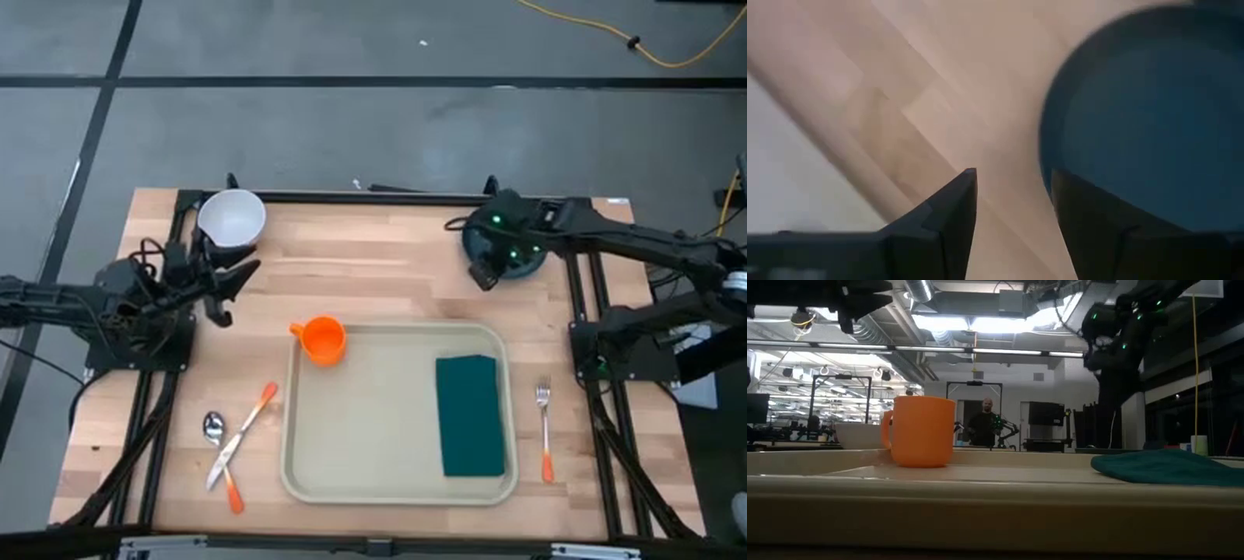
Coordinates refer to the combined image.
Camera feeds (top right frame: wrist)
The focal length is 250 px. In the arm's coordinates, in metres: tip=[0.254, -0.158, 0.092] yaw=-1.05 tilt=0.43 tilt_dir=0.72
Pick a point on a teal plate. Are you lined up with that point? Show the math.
Teal plate: pixel (1143, 117)
Spot straight below the gripper: (1017, 169)
Offset right in the picture ≈ 0.101 m
Offset up in the picture ≈ 0.042 m
Picture right, in the arm's axes = (cos(yaw), sin(yaw)) = (cos(-1.05), sin(-1.05)) = (0.498, -0.867)
Picture up, in the arm's axes = (-sin(yaw), cos(yaw)) = (0.867, 0.498)
Move = offset right × picture right + offset up × picture up = 0.101 × (0.498, -0.867) + 0.042 × (0.867, 0.498) = (0.087, -0.067) m
Goal = tip + move = (0.254, -0.158) + (0.087, -0.067) = (0.341, -0.225) m
Length of the move = √(0.087² + (-0.067)²) = 0.110 m
Lined up (within 0.02 m)? 0.110 ≥ 0.02, so no
